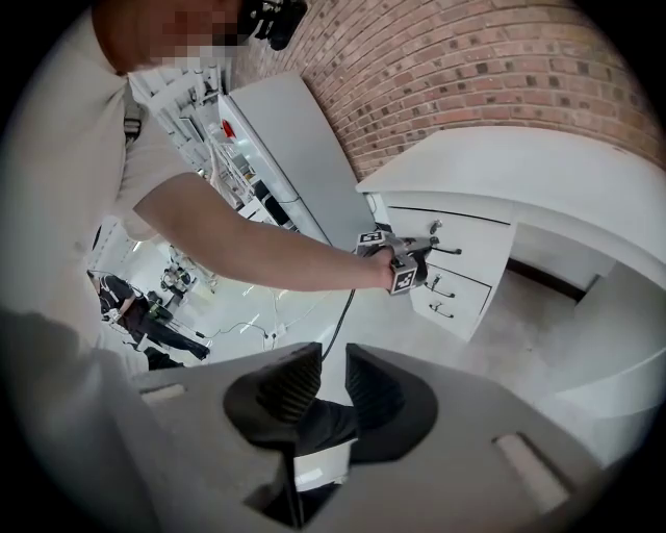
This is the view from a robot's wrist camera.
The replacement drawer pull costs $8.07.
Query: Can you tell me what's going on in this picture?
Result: A person in a white T-shirt is reaching toward a white desk's drawers with a handheld device, while another person in dark clothes is visible in the background.
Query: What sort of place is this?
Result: An indoor room or workspace
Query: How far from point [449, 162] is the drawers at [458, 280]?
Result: approximately 31.5 centimetres
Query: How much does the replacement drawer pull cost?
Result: The replacement drawer pull costs $8.07.
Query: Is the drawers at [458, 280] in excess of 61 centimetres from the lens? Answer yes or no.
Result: no
